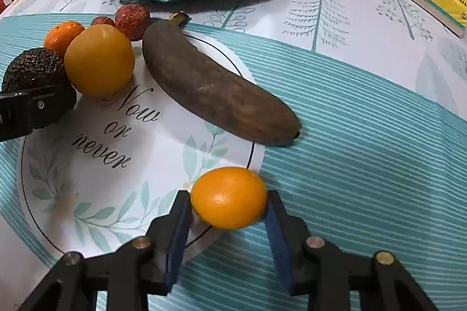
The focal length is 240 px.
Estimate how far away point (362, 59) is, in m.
0.176
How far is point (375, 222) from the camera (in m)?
0.117
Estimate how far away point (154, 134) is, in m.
0.150
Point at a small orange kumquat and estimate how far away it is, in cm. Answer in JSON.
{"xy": [229, 198], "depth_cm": 10.3}
